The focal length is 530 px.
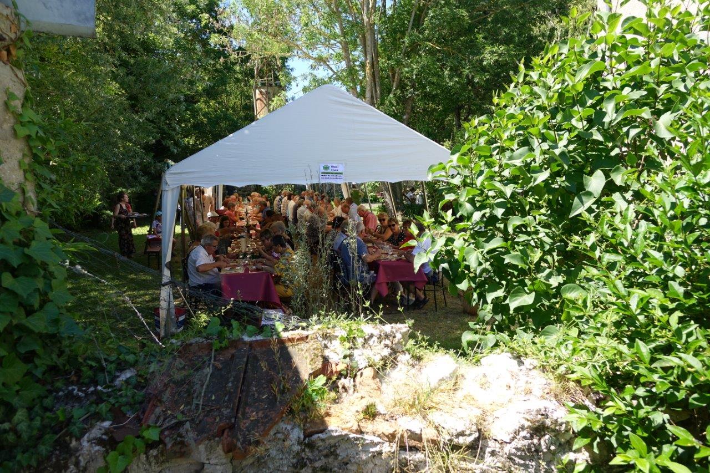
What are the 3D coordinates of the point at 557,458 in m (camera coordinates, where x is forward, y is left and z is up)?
(2.44, -0.93, -1.02)

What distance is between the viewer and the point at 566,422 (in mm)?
2449

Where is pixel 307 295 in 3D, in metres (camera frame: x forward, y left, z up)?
(4.68, 0.42, -0.52)

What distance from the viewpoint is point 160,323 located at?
446 cm

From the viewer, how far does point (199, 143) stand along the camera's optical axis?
2784 centimetres

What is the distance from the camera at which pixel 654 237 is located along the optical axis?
2279 millimetres

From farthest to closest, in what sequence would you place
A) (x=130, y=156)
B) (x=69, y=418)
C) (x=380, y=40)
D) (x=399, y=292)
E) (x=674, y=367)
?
(x=380, y=40) → (x=130, y=156) → (x=399, y=292) → (x=69, y=418) → (x=674, y=367)

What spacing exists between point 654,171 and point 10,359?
3132 mm

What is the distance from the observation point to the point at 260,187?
1252 inches

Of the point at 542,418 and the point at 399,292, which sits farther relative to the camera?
the point at 399,292

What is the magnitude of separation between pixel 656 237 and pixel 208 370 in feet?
7.22

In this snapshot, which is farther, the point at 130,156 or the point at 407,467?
the point at 130,156

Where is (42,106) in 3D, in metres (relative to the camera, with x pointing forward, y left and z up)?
(7.48, 4.40, 1.84)

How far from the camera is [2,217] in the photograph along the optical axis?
240cm

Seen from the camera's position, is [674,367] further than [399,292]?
No

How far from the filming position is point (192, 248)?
253 inches

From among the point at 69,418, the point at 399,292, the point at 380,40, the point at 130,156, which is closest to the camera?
the point at 69,418

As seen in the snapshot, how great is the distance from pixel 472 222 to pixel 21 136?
2407 millimetres

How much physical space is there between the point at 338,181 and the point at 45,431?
550cm

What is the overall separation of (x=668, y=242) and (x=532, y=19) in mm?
18026

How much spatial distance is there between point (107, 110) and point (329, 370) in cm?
1005

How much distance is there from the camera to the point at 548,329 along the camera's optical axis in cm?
265

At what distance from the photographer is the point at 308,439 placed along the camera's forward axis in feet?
8.05
